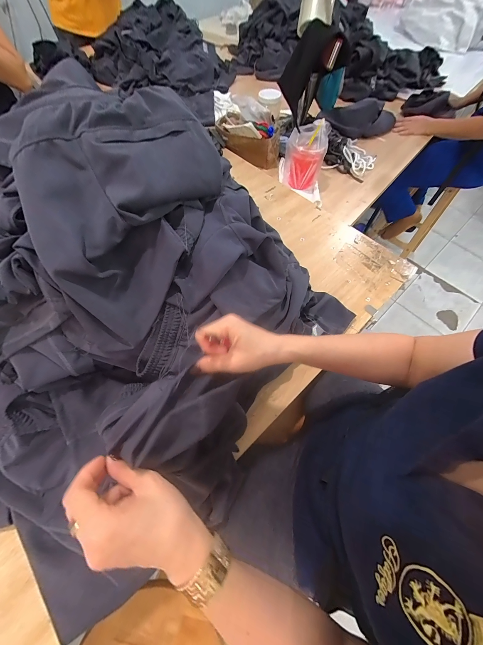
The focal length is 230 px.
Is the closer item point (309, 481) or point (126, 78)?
point (309, 481)

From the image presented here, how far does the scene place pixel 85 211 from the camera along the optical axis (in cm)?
31.9

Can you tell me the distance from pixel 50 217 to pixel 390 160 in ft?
3.686

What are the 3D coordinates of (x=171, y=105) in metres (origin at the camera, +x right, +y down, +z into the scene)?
(-0.106, -0.329, 0.355)

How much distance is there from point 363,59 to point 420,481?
1.542 m

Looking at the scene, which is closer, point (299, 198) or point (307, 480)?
point (307, 480)

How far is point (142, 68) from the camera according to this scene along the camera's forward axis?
1.029 metres

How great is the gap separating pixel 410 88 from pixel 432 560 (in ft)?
5.452

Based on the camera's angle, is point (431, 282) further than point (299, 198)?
Yes

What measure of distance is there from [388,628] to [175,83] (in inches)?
63.46

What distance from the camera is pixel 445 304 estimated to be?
1.440 metres

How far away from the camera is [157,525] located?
20.7cm

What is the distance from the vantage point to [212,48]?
3.922 feet

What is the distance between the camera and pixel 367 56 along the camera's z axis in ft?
3.270

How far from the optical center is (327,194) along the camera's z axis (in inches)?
32.28

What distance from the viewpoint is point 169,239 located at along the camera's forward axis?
355 millimetres

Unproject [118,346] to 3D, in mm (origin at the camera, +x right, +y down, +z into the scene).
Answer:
(-192, 37, 366)

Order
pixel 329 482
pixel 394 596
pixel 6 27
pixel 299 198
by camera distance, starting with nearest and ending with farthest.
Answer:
1. pixel 394 596
2. pixel 329 482
3. pixel 299 198
4. pixel 6 27

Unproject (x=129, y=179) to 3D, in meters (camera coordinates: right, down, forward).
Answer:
(-0.155, -0.197, 0.324)

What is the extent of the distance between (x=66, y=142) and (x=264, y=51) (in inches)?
61.23

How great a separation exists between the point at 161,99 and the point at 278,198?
18.27 inches

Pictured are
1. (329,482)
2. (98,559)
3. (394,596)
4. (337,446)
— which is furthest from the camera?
(337,446)

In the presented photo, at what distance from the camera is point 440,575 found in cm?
14.4
